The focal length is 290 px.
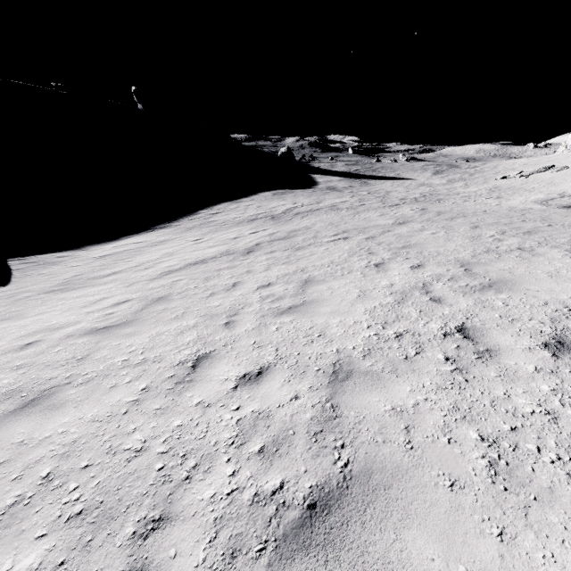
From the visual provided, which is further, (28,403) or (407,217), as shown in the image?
(407,217)

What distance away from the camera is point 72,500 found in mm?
2504

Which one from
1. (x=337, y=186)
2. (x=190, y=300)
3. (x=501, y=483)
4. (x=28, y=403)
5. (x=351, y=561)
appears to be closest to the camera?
(x=351, y=561)

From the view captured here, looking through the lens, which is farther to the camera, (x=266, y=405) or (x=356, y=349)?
(x=356, y=349)

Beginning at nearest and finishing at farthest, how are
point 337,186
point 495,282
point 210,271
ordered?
1. point 495,282
2. point 210,271
3. point 337,186

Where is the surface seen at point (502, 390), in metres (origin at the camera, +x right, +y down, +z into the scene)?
(2.44, 1.18, 3.20)

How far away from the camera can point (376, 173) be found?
50469mm

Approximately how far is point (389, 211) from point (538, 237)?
894cm

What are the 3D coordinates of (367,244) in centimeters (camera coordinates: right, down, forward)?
(313, -159, 1093)

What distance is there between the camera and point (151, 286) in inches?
367

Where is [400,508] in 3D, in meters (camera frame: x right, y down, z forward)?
(0.87, 1.69, 2.17)

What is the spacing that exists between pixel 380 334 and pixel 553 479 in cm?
256

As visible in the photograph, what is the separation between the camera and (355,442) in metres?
2.75

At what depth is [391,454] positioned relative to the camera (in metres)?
2.60

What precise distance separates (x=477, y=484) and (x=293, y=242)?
1134cm

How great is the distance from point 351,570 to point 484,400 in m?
2.21

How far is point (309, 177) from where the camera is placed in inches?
2052

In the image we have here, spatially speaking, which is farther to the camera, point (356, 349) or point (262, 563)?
point (356, 349)

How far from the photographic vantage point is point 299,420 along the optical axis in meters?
3.09

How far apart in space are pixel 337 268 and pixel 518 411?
236 inches

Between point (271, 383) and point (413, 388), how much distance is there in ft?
5.73

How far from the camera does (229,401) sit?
355 centimetres

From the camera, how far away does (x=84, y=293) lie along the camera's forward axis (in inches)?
377
